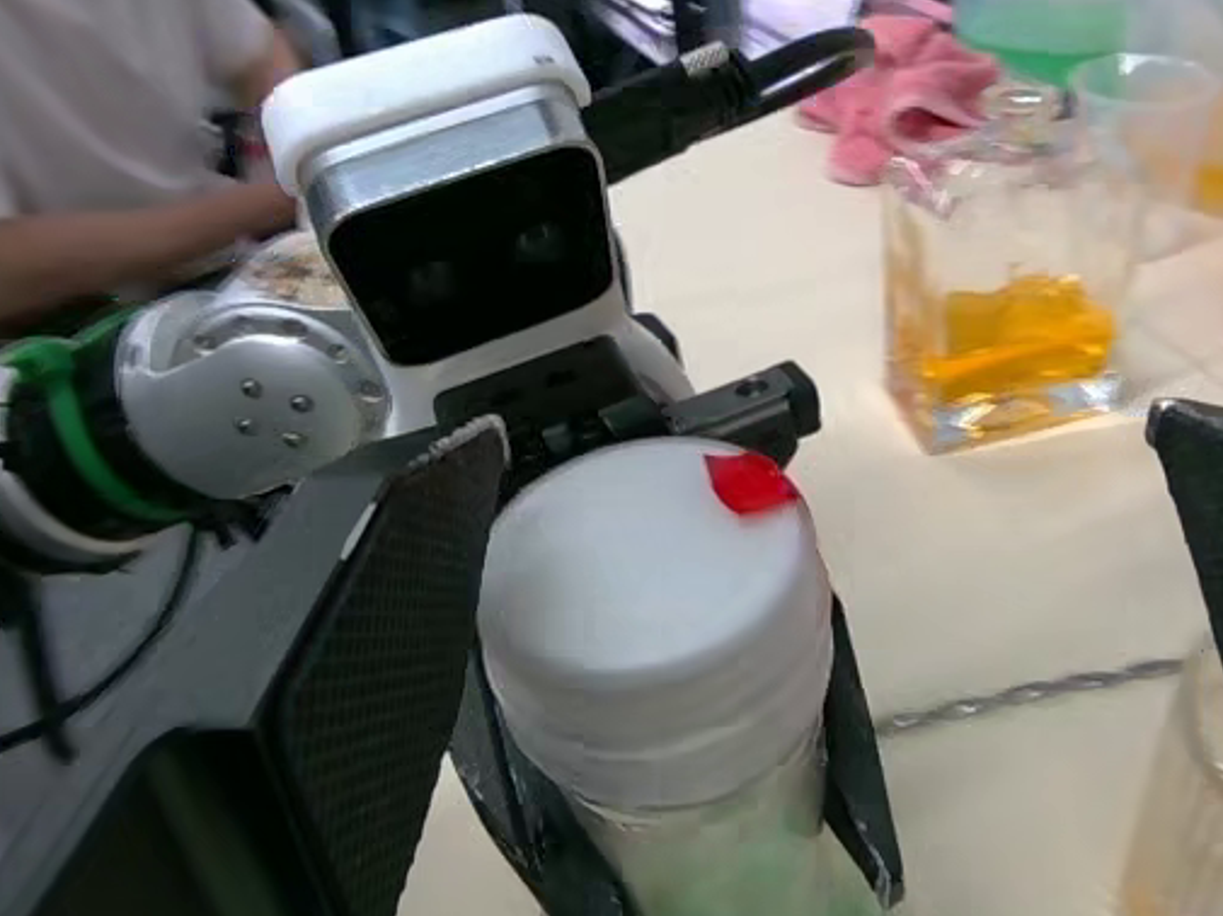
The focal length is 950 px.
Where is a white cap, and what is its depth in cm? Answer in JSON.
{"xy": [655, 621], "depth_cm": 9.6}
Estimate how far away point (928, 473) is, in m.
0.393
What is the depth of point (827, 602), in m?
0.114
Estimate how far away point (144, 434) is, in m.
0.238
